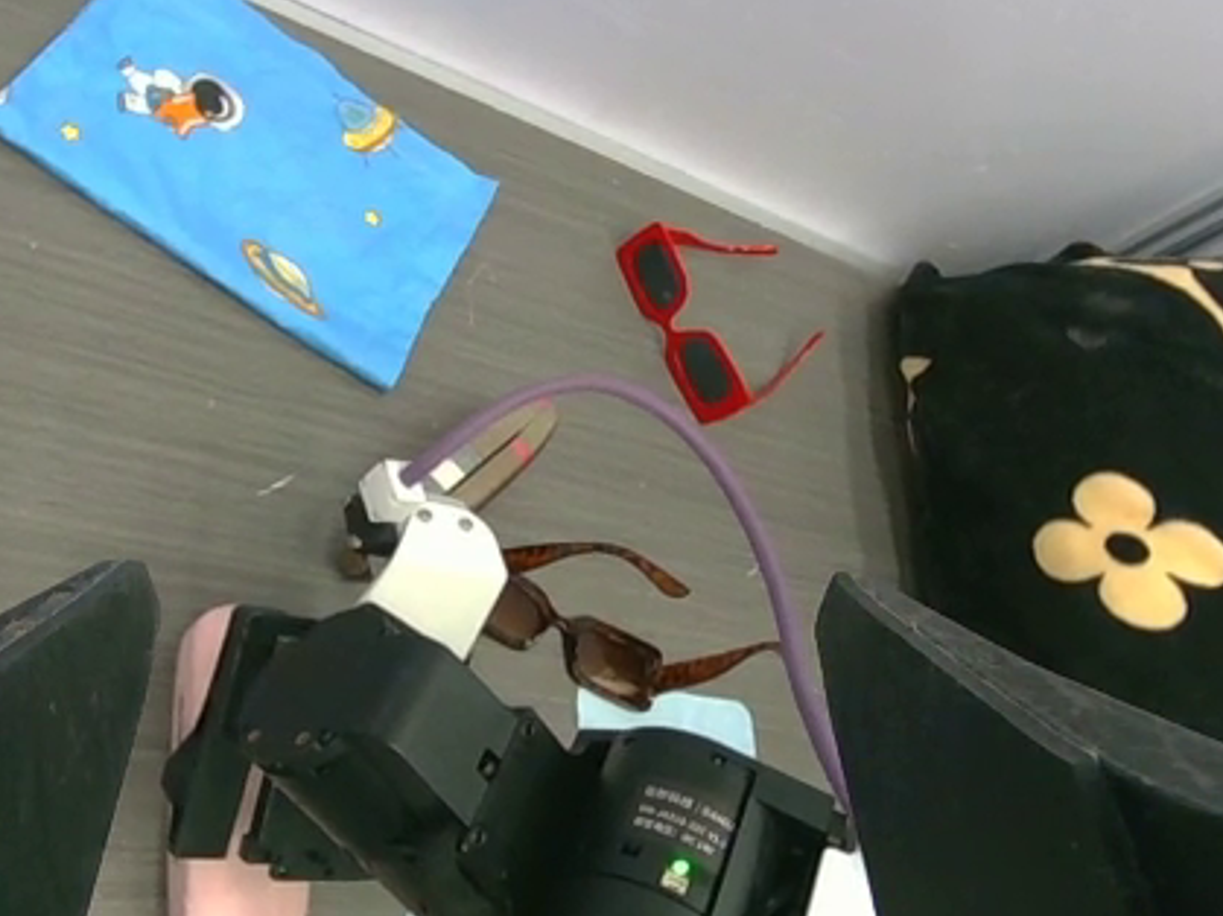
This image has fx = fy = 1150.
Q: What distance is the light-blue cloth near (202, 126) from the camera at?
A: About 26.2 inches.
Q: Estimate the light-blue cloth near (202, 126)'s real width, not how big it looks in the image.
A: About 10.3 inches.
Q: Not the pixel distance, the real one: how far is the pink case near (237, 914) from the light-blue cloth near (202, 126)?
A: About 17.0 inches.
